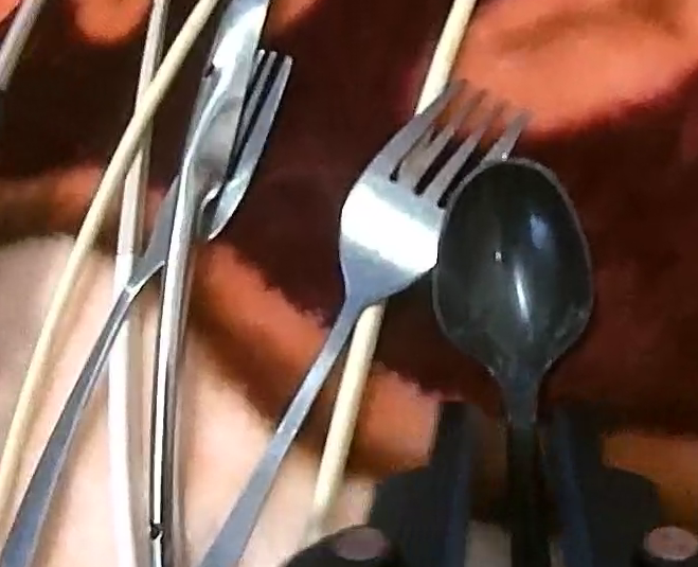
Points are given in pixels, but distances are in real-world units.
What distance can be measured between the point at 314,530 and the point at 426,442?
3.0cm

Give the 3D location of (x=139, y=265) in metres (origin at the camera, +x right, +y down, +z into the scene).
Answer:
(-0.054, -0.004, 0.161)

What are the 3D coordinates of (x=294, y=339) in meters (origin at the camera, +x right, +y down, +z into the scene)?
(-0.012, 0.012, 0.143)

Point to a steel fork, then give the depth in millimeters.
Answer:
(391,212), 130 millimeters

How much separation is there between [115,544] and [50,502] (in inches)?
0.96

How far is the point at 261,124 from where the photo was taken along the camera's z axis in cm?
15.9

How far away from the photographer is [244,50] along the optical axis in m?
0.165

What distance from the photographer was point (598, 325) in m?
0.120

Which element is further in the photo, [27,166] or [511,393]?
[27,166]

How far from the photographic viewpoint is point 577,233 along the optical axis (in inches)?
4.47

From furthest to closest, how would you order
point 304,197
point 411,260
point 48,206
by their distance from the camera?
point 48,206 > point 304,197 > point 411,260

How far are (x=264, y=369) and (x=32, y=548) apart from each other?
0.293 ft

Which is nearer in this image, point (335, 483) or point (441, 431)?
point (441, 431)

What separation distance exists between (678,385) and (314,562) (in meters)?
0.078

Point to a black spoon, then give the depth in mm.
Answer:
(513, 265), 112 mm

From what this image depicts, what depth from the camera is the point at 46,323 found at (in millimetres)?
170

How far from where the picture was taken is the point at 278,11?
17.3 cm

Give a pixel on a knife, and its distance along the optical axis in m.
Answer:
(237, 32), 0.167 m

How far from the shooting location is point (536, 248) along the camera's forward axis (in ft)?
0.365

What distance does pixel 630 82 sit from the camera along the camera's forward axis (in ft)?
0.428
